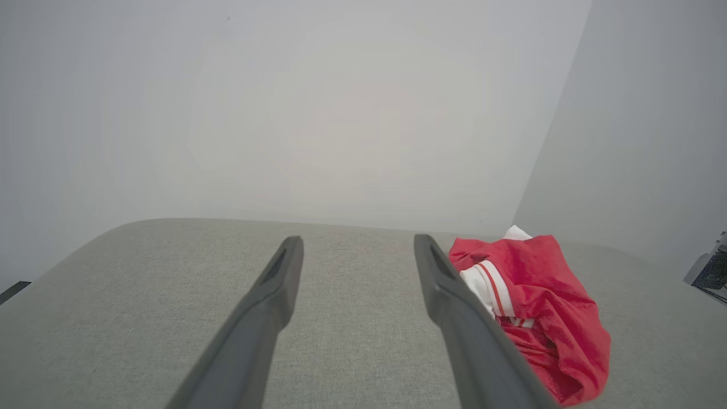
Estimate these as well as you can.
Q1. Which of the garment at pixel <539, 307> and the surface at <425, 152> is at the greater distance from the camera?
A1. surface at <425, 152>

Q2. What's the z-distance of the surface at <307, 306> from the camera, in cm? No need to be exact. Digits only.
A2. 30

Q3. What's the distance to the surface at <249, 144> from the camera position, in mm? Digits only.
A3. 641

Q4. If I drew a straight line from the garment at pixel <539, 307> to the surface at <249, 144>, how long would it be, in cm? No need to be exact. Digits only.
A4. 61

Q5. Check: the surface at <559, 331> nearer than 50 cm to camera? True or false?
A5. True

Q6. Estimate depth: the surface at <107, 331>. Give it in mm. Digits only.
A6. 251

